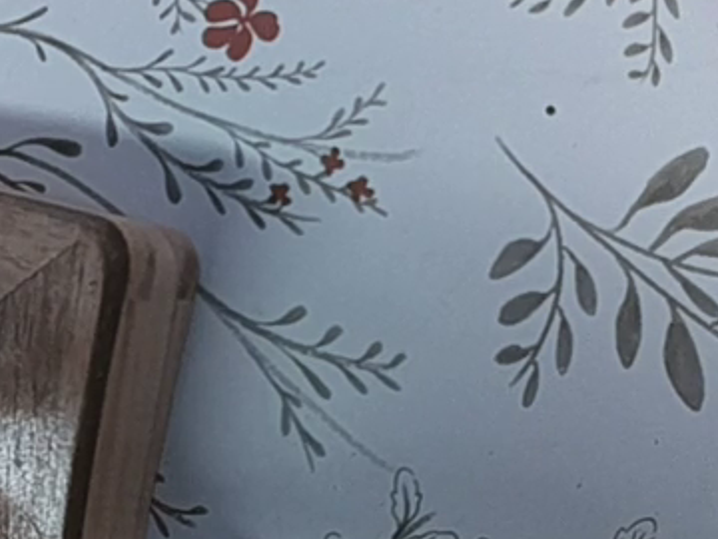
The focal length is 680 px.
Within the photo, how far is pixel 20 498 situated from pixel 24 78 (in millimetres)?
84

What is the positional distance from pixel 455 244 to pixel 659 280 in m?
0.03

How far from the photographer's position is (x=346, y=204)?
4.24 inches

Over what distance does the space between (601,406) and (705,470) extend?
20 mm

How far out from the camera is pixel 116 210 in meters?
0.12

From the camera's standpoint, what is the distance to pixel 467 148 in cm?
10.3

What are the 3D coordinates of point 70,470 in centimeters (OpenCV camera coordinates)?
(-4.3, 2.9, 9.1)

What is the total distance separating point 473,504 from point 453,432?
0.01 meters

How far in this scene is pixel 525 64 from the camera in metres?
0.10

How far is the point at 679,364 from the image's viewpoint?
9.4 centimetres

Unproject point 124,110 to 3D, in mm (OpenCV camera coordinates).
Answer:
(-43, -30, 119)

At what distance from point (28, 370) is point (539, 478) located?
7.9 centimetres

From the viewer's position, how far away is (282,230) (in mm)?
110

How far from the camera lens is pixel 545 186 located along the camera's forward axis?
3.94 inches

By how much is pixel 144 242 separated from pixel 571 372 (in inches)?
2.64

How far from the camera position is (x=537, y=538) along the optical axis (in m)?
0.10

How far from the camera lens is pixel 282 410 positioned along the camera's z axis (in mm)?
109

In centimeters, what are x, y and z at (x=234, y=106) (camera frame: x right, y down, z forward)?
(-2.1, -2.8, 11.3)
